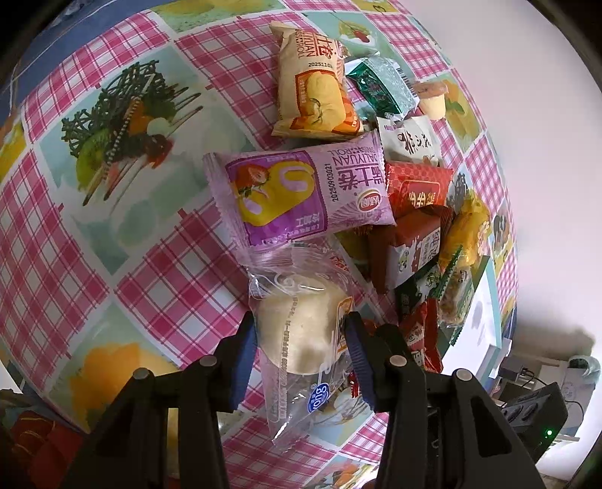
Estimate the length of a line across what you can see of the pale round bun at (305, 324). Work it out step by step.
Real size: about 4.0 cm
Opposite edges: (255, 315), (334, 330)
Apparent size = sqrt((334 - 255)^2 + (330 - 315)^2) = 80 px
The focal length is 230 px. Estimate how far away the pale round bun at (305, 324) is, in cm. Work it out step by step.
Distance = focal length * real size / apparent size = 230 * 4.0 / 80 = 11.5 cm
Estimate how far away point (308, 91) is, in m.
0.105
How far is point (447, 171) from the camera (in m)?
0.173
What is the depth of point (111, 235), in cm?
9.6
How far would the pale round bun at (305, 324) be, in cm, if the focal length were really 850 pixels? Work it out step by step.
Distance = focal length * real size / apparent size = 850 * 4.0 / 80 = 42.5 cm
